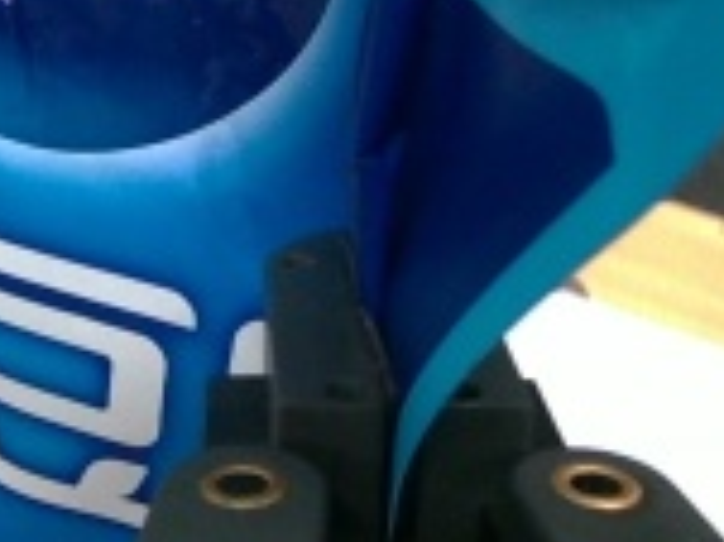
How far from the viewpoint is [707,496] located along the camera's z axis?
32.4 cm

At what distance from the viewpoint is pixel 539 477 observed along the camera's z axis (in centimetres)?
7.4

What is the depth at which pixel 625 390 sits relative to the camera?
1.144ft

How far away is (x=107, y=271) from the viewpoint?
0.389 ft

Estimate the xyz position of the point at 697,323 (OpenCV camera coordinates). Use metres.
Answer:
(0.124, 0.020, 0.403)

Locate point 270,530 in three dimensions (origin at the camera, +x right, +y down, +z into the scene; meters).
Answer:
(-0.006, 0.017, 0.067)

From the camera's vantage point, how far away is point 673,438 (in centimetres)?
33.8

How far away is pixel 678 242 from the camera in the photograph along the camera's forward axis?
1.435 ft

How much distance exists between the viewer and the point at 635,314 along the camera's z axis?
40.2cm

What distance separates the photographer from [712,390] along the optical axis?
35.6 cm

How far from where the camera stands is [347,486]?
0.079 meters

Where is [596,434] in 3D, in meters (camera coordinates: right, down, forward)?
(0.072, 0.051, 0.333)
